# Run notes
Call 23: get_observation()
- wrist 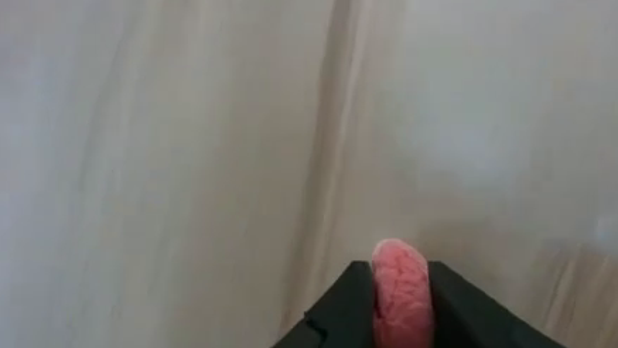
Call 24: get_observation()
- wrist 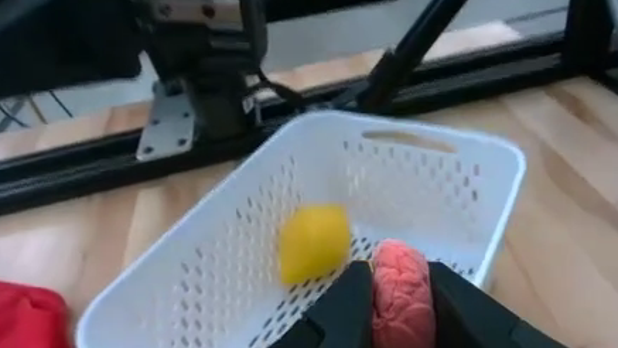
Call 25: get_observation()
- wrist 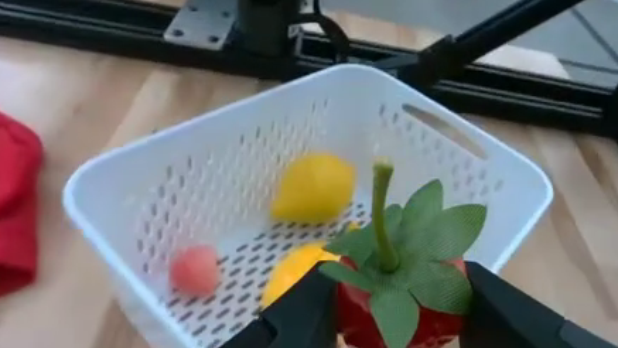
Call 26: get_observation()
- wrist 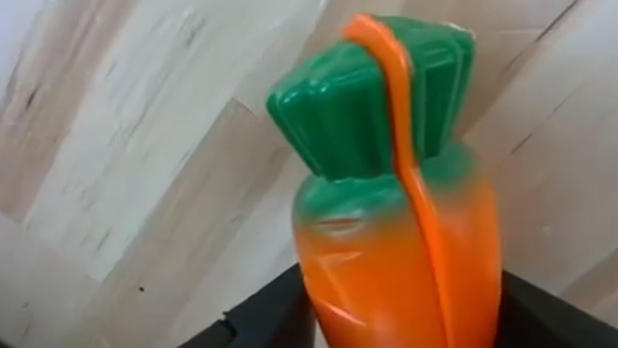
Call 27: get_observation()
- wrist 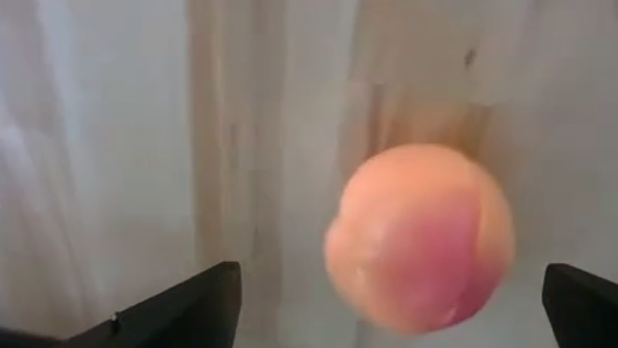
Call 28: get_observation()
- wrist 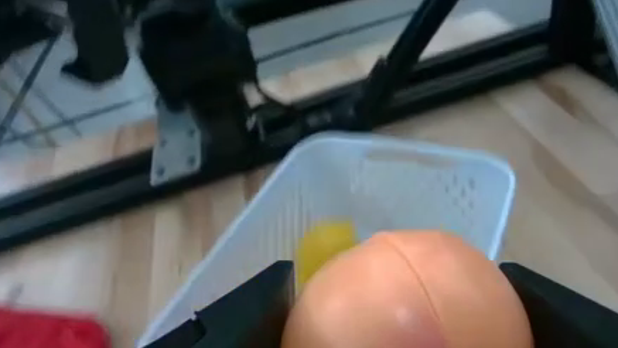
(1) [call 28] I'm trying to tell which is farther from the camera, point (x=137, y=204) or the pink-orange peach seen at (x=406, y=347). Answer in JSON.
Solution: {"result": "point (x=137, y=204)"}
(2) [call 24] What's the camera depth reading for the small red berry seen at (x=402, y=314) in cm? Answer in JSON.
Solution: {"result_cm": 8.6}
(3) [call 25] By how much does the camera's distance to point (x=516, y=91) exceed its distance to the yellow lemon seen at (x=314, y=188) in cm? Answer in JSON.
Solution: {"result_cm": 18.9}
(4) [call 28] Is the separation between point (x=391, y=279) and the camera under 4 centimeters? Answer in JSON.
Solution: {"result": false}
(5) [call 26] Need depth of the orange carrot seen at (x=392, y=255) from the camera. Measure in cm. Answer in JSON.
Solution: {"result_cm": 7.5}
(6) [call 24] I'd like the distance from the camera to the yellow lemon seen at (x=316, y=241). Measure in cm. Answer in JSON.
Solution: {"result_cm": 28.0}
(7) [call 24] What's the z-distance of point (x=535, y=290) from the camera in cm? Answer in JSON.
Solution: {"result_cm": 26.0}
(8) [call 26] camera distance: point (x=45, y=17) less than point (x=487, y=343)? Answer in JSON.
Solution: {"result": false}
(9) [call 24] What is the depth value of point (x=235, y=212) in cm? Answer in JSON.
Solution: {"result_cm": 26.5}
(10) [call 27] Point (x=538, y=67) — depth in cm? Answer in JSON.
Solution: {"result_cm": 13.3}
